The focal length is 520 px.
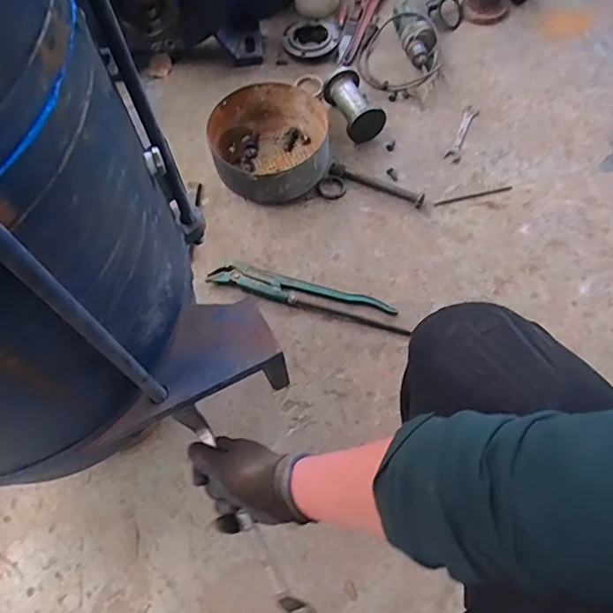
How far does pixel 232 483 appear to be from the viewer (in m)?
0.537

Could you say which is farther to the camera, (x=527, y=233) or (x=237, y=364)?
(x=527, y=233)

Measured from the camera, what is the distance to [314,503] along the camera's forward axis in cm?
52.1

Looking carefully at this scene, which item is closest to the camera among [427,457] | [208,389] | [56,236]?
[56,236]

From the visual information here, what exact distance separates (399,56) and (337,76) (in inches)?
7.30

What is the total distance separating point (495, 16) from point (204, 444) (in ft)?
4.155

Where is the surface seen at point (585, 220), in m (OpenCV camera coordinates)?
(0.570, -0.176, 1.057)

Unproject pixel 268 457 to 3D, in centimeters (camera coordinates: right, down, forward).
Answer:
(-4.0, 16.3, 55.5)

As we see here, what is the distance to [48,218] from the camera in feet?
1.100

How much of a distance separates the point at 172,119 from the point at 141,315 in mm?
925

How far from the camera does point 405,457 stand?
1.351 ft

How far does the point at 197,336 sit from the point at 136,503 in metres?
0.444

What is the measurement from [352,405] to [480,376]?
1.452 ft

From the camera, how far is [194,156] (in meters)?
1.188

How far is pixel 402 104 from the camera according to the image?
1.203 meters

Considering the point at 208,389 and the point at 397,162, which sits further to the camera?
the point at 397,162

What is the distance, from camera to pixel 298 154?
45.95 inches

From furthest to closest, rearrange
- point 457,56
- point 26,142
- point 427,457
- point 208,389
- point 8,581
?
1. point 457,56
2. point 8,581
3. point 208,389
4. point 427,457
5. point 26,142

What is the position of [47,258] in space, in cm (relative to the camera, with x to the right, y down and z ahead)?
(-17.2, -3.2, 34.3)

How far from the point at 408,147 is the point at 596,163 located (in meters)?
0.417

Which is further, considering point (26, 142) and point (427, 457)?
point (427, 457)

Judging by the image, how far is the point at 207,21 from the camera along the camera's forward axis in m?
1.212

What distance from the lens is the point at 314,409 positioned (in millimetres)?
908
